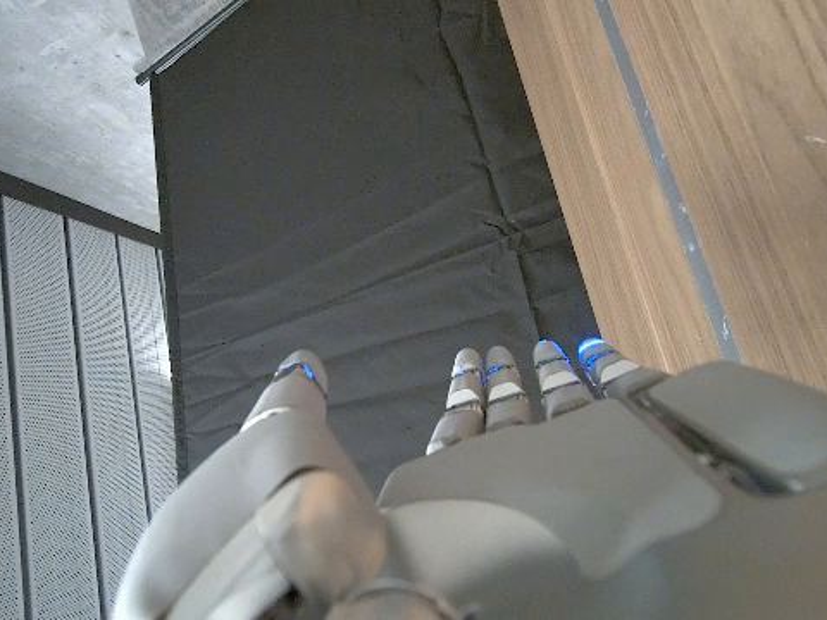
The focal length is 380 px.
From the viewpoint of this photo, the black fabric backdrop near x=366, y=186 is 73.2 cm away.
